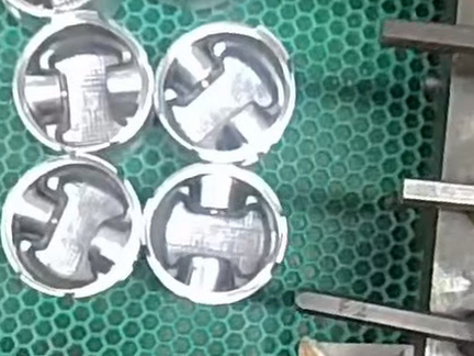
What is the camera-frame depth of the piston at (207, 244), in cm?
45.6
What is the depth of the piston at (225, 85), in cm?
45.8
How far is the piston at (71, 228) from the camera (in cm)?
45.7
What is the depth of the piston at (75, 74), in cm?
45.9
